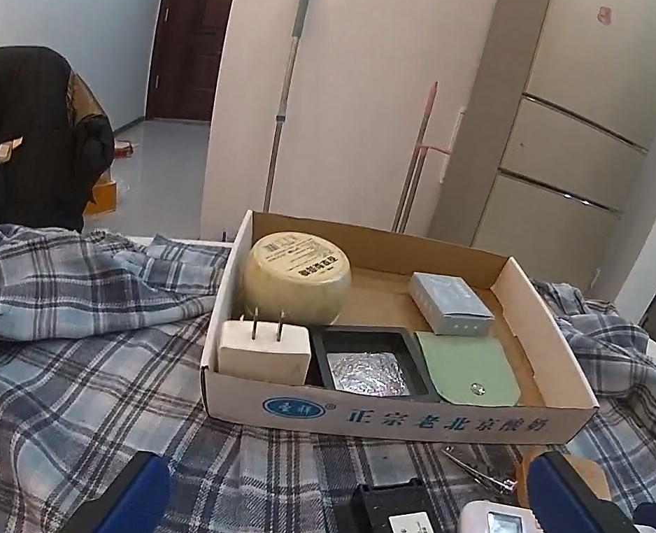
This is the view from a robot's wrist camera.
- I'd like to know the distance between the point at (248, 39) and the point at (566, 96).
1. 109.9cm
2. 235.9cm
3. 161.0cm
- 1
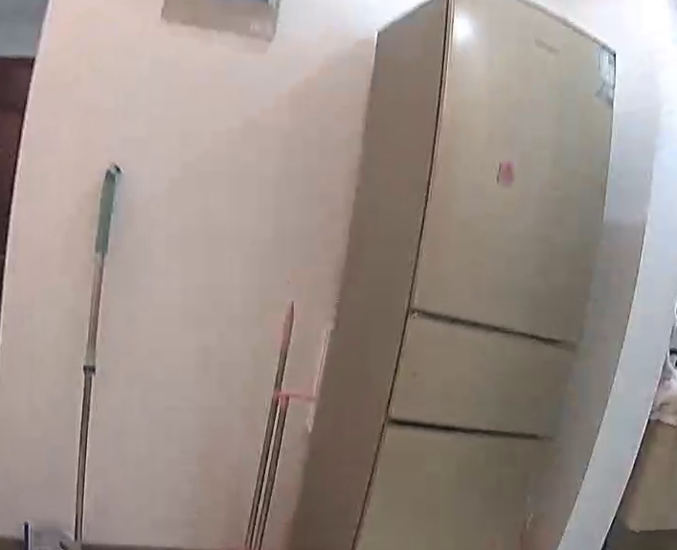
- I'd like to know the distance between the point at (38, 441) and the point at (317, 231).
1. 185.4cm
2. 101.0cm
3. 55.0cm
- 2
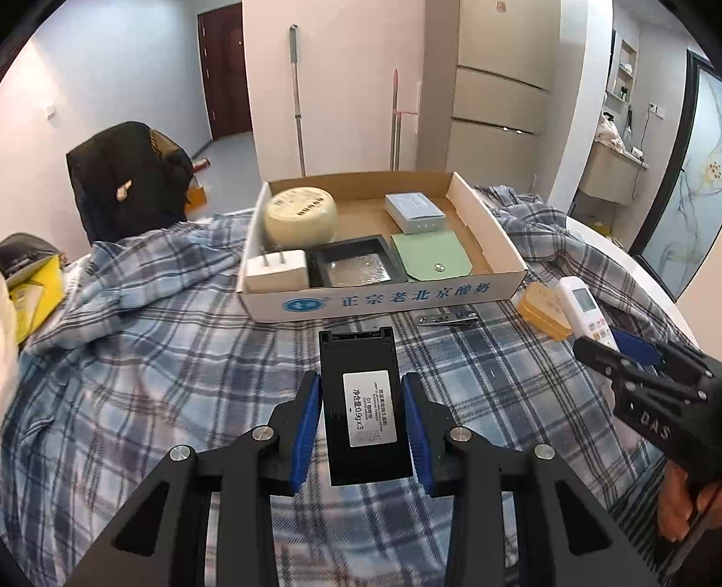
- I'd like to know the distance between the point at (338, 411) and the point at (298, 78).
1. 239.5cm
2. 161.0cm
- 2
